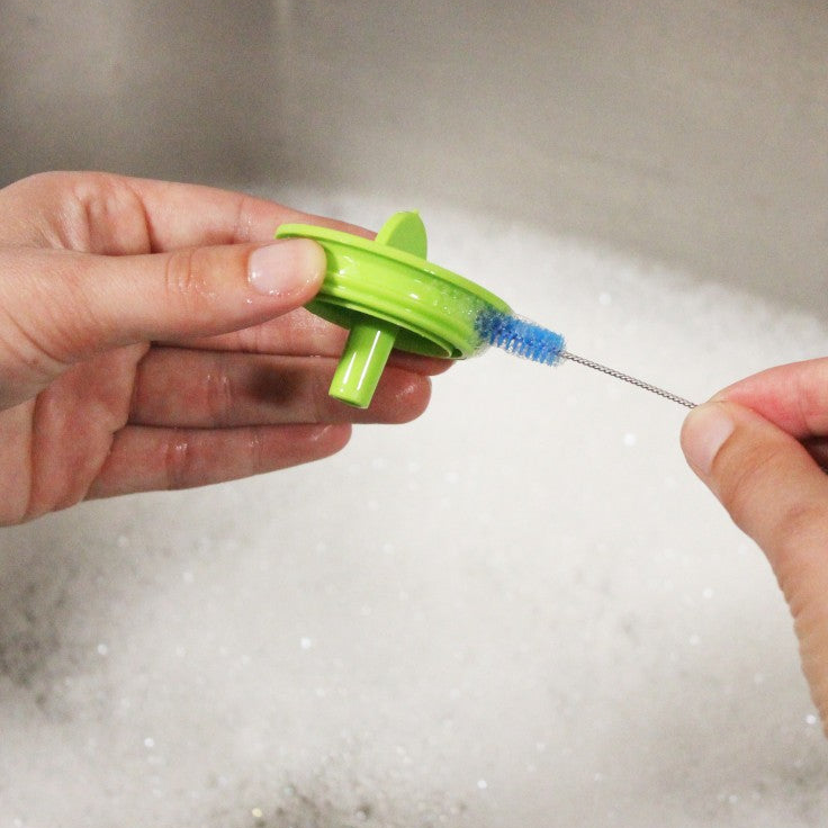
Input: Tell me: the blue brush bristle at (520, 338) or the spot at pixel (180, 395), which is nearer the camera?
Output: blue brush bristle at (520, 338)
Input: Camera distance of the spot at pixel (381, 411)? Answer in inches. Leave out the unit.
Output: 15.0
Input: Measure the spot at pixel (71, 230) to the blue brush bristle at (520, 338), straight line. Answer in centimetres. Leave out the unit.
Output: 11.0
